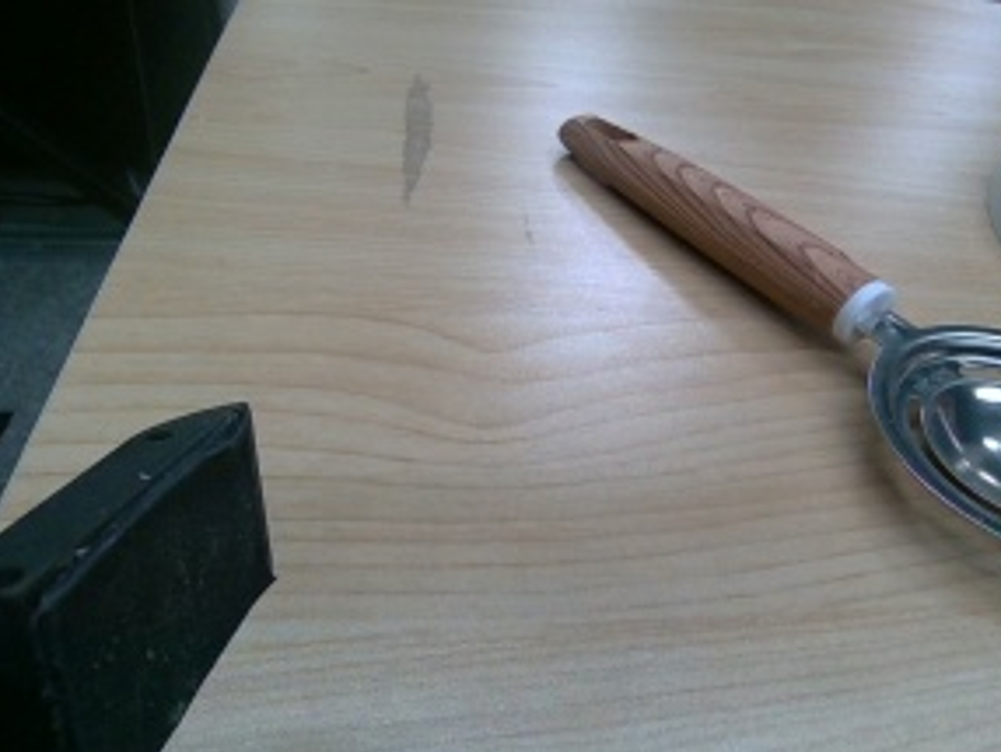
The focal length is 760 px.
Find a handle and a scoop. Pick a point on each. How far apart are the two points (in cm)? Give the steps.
Handle: pixel (785, 260), depth ≈ 19.4 cm
Scoop: pixel (971, 382), depth ≈ 17.7 cm
Offset in the image plane ≈ 5.0 cm
Depth offset = 19.4 − 17.7 = 1.7 cm
Distance = √(offset in the image plane² + depth offset²) = √(5.0² + 1.7²) = 5.3 cm
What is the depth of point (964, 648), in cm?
14.0
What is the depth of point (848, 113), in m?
0.31
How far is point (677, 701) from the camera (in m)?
0.13
